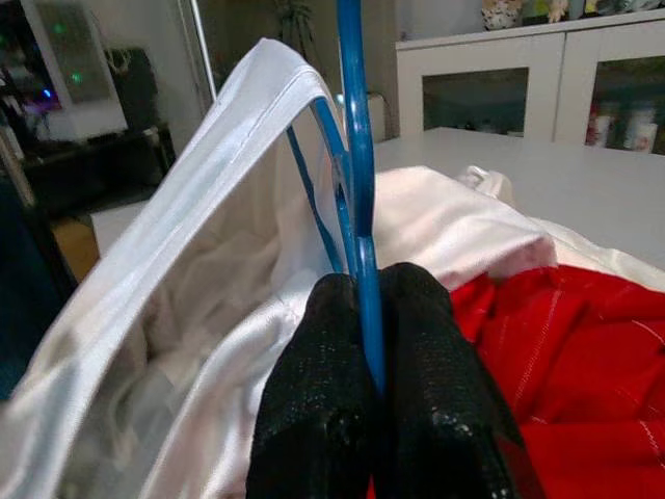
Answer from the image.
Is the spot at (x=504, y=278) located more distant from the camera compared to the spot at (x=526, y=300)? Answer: yes
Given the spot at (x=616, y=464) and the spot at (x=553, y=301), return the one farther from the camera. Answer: spot at (x=553, y=301)
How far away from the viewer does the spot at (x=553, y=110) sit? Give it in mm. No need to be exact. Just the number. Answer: 906
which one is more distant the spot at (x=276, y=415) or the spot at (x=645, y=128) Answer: spot at (x=645, y=128)
